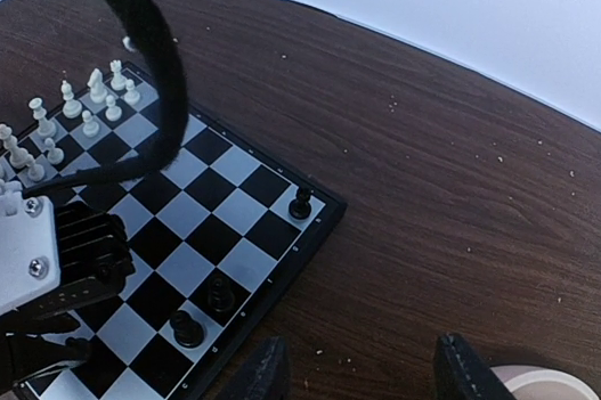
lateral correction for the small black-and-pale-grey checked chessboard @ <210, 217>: left
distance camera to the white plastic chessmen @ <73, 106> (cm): 29.2
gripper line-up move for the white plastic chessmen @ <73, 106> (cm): left: 26.6, up: 0.6
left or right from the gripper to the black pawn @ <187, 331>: left
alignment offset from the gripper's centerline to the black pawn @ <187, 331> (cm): left: 10.4, down: 9.5
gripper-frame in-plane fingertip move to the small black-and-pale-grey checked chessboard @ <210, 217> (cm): left: 11.2, down: 7.0
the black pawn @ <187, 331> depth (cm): 20.2
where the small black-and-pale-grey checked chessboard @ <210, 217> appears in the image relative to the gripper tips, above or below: above
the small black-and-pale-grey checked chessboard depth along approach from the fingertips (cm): 16.8
